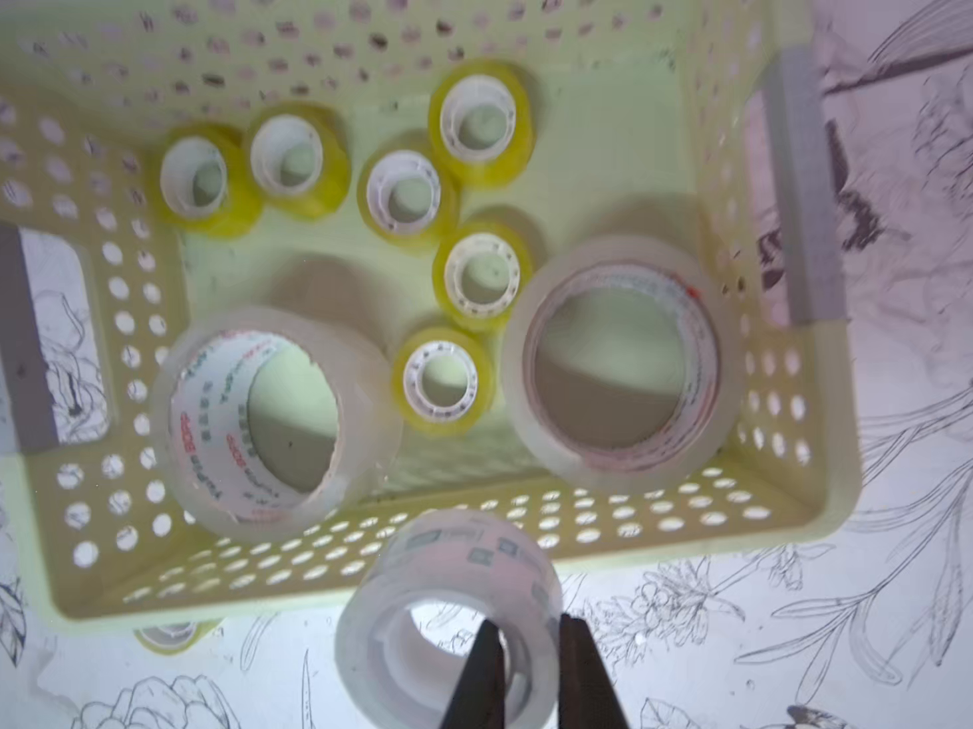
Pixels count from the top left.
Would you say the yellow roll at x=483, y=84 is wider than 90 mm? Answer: No
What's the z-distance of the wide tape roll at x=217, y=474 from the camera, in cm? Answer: 20.7 cm
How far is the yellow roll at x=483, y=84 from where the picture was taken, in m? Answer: 0.212 m
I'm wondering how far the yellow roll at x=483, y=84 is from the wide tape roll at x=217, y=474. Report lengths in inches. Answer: 8.3 in
